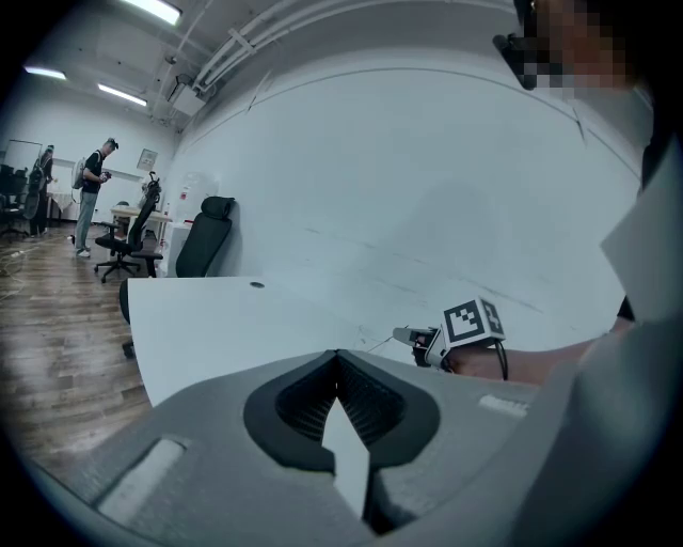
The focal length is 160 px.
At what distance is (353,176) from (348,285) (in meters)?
0.469

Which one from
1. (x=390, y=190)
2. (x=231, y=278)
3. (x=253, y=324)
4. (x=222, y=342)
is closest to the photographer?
(x=222, y=342)

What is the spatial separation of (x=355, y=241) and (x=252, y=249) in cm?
64.7

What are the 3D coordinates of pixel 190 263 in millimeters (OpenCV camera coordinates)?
(-1042, -58, 882)

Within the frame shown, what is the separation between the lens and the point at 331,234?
26.72 inches

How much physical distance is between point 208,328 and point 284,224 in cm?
61.0

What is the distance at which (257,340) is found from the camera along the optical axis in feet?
1.160

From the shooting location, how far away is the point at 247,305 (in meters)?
0.498

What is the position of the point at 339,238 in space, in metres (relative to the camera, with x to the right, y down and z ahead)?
(-0.001, -0.137, 0.662)

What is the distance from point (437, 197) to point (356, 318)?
55.6 cm

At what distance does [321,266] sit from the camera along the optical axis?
697mm

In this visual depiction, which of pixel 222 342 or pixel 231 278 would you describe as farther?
pixel 231 278

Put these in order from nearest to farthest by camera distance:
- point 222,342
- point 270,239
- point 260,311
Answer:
point 222,342
point 260,311
point 270,239

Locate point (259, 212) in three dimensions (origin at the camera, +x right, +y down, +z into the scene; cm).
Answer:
(-48.2, -35.9, 87.7)

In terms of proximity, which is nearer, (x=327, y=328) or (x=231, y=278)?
(x=327, y=328)

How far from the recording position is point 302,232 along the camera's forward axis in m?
0.741

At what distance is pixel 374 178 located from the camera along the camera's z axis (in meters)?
0.600

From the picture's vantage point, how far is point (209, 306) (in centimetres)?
40.0

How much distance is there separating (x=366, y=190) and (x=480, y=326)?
0.607m

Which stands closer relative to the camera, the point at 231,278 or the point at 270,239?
the point at 231,278

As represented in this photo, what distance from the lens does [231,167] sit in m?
1.078

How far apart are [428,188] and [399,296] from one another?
1.369 ft

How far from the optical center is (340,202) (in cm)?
66.0
